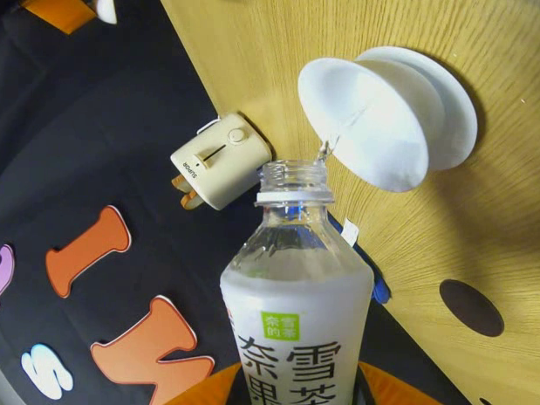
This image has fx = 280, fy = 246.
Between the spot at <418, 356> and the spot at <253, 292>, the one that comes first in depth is the spot at <253, 292>.
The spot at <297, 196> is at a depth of 9.7cm.
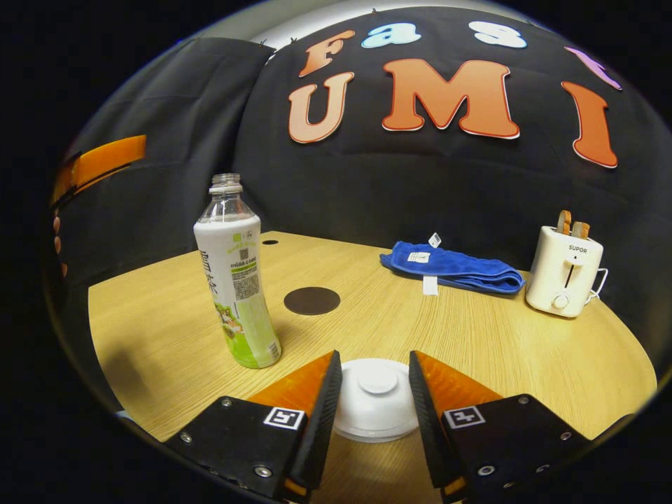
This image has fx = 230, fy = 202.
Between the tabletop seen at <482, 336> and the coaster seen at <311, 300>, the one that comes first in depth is the tabletop.
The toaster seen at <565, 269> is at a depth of 21.6cm.
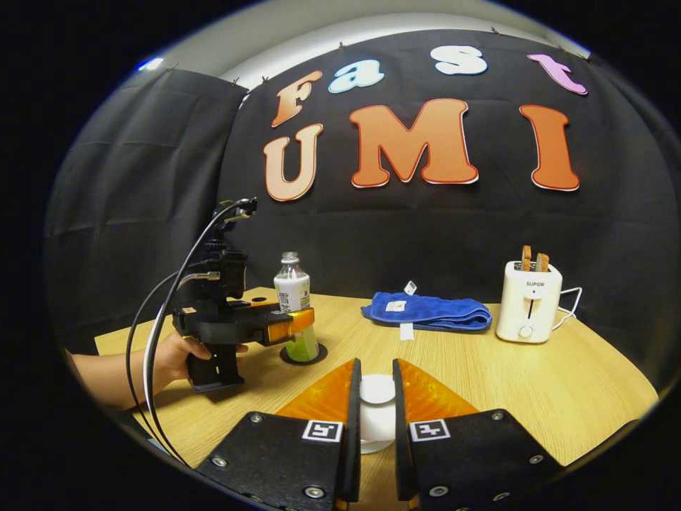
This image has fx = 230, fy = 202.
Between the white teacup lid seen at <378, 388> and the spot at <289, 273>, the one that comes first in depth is the white teacup lid seen at <378, 388>.
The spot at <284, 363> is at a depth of 36.3cm.
